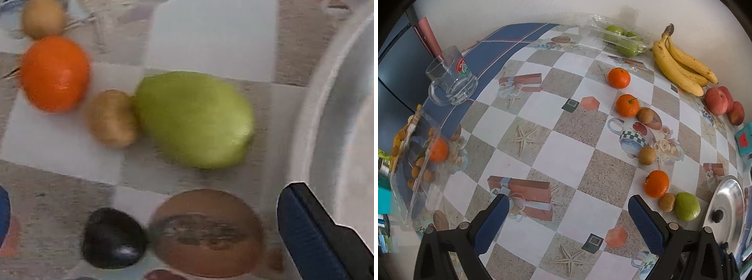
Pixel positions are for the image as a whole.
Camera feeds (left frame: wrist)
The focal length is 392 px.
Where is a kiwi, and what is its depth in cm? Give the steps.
Position in the image: (111, 118)
Edges: (103, 91), (119, 148)
Size in the image = √((119 − 103)² + (148 − 91)²) = 59 px
Real size ≈ 2.6 cm
Distance from the camera = focal length × real size ÷ size in the image = 392 × 2.6 ÷ 59 = 17.3 cm
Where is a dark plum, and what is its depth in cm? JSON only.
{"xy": [115, 238], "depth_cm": 14.8}
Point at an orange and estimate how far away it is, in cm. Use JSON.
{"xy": [55, 74], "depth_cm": 17.3}
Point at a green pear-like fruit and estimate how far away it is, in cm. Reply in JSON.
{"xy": [194, 120], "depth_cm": 15.0}
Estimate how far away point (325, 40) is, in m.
0.187
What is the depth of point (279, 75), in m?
0.185
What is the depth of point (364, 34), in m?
0.153
